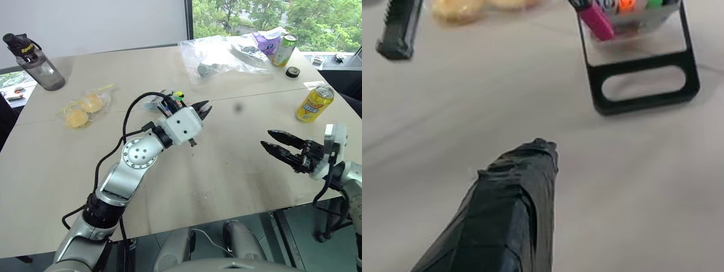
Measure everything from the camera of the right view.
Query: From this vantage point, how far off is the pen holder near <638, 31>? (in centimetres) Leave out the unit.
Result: 36.1
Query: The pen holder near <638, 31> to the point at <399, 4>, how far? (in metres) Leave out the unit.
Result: 0.183
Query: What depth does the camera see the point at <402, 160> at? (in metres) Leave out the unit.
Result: 0.377
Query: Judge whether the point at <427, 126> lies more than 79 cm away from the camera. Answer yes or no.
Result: No
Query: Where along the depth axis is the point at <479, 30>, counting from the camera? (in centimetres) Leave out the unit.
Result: 58.0
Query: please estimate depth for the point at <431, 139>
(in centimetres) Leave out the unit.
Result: 39.3
